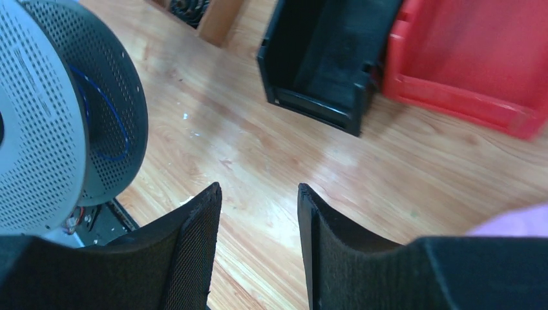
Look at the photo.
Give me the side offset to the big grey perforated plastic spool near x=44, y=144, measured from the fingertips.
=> left 15.0 cm
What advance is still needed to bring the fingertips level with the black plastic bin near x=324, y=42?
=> 23.7 cm
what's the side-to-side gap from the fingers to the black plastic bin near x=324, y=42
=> right 6.9 cm
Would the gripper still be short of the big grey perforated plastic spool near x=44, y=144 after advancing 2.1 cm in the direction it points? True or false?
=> true
